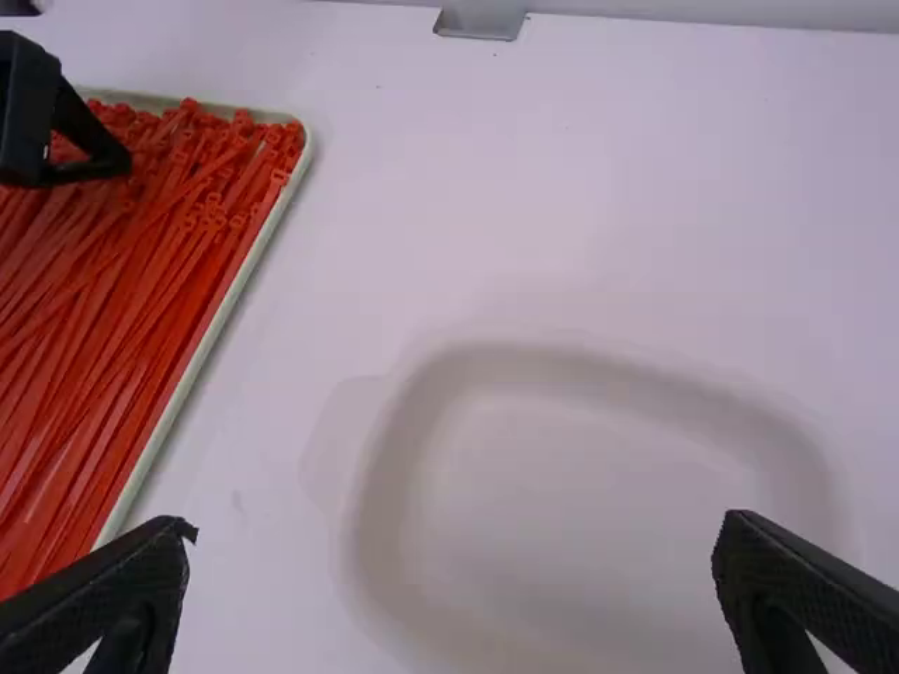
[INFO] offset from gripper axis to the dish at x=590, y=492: Right 6.2 cm and down 9.8 cm.
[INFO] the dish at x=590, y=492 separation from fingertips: 17.2 cm.
